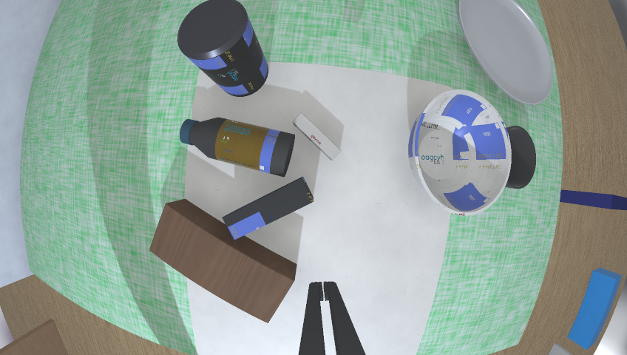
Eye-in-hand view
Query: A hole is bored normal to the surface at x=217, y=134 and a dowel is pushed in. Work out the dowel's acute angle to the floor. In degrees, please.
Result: 82
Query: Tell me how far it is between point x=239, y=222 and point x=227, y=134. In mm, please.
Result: 92
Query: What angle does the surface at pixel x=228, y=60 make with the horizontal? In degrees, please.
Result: 90
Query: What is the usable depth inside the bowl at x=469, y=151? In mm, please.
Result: 67
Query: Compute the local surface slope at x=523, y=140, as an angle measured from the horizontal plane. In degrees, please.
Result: 88
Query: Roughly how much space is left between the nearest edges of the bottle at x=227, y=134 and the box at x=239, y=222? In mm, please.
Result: 9
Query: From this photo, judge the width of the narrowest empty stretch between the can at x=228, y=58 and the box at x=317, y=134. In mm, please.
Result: 62
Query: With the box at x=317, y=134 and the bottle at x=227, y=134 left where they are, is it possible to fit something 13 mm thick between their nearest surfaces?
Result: No.
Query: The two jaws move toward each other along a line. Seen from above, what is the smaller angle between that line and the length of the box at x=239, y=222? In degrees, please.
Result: 26
